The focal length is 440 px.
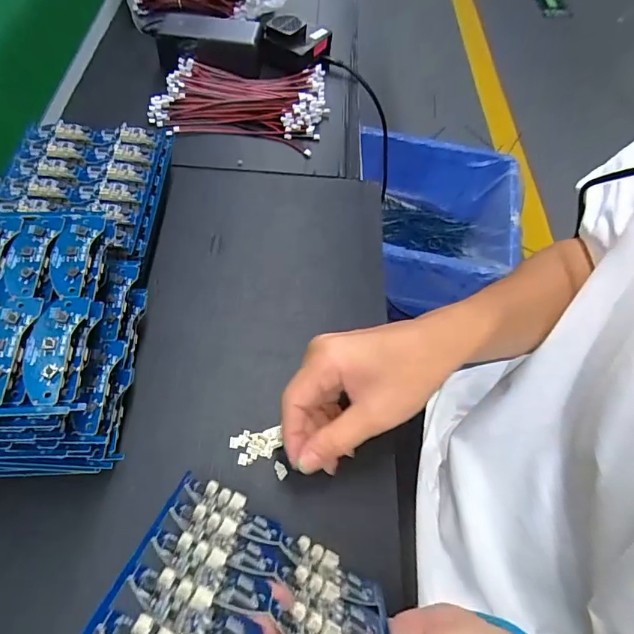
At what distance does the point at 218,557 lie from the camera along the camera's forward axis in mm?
222

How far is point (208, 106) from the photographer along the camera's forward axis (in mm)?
499

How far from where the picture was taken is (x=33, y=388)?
0.20 meters

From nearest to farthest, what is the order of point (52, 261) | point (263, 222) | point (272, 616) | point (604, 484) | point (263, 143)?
1. point (272, 616)
2. point (52, 261)
3. point (604, 484)
4. point (263, 222)
5. point (263, 143)

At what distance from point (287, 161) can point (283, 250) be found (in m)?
0.12

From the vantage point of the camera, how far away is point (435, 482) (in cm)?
47.6

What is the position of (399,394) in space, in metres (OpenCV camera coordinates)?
(0.046, 0.046, 0.278)

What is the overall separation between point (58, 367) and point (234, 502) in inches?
5.32

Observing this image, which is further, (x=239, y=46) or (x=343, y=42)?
(x=343, y=42)

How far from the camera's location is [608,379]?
13.04 inches

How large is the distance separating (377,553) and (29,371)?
0.27 meters

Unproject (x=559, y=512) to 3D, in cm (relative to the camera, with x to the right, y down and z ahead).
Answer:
(18.3, 15.2, 38.5)

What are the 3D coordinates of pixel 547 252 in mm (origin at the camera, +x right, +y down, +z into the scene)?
(185, -55, 397)

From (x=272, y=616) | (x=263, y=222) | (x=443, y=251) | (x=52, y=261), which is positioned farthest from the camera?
(x=443, y=251)

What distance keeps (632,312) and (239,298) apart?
283 mm

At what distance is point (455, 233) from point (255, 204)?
3.369 feet

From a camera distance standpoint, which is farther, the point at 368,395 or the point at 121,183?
the point at 121,183

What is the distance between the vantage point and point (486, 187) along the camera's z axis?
1295 millimetres

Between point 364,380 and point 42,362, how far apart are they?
0.600 feet

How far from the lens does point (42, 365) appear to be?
206 mm

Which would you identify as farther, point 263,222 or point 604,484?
point 263,222

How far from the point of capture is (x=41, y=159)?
37.2 cm

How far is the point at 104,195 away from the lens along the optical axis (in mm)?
360
